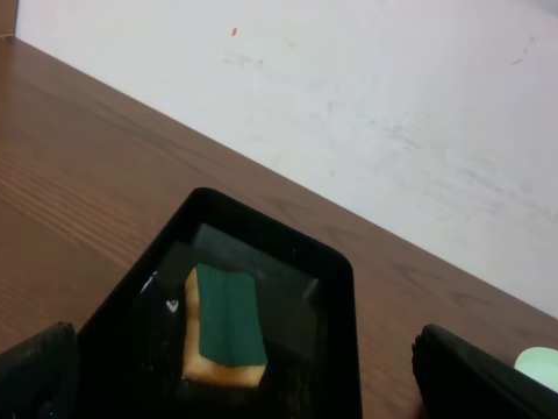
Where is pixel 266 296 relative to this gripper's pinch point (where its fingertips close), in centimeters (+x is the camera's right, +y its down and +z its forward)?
(-0.3, 5.0, 27.2)

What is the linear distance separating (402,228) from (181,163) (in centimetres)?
35.9

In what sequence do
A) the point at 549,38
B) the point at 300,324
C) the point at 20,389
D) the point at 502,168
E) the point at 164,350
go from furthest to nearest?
the point at 502,168
the point at 549,38
the point at 300,324
the point at 164,350
the point at 20,389

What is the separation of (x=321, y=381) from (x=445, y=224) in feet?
1.26

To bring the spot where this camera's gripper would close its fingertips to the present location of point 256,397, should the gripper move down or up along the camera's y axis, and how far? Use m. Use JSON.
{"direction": "down", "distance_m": 0.103}

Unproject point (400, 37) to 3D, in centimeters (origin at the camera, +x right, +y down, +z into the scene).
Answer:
(15.7, -22.4, 50.6)

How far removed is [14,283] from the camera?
254mm

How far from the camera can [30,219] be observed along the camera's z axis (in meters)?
0.31

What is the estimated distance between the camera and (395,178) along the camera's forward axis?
58.5 cm

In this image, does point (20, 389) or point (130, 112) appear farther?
point (130, 112)

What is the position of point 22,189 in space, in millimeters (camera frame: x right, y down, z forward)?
(-238, -19, 329)

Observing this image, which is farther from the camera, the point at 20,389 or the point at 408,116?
the point at 408,116

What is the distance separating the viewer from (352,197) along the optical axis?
1.995ft

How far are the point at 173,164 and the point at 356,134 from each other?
26.8 cm

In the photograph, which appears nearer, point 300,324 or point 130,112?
point 300,324

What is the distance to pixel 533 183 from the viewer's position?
559 millimetres

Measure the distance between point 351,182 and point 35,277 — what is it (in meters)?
0.45

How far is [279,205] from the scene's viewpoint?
1.739ft

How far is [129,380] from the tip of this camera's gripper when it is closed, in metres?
0.18

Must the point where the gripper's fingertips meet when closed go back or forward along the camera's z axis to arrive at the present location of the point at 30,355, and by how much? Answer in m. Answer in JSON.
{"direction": "back", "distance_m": 0.024}

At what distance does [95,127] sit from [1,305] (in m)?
0.30

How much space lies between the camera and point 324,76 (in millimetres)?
539

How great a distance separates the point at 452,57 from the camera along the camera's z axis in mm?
507

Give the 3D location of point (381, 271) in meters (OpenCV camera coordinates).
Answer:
(0.135, 0.082, 0.512)

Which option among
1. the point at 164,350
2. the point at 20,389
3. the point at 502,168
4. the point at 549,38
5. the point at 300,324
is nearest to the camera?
the point at 20,389

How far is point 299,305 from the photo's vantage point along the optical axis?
378mm

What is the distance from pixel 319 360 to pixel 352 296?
2.64 inches
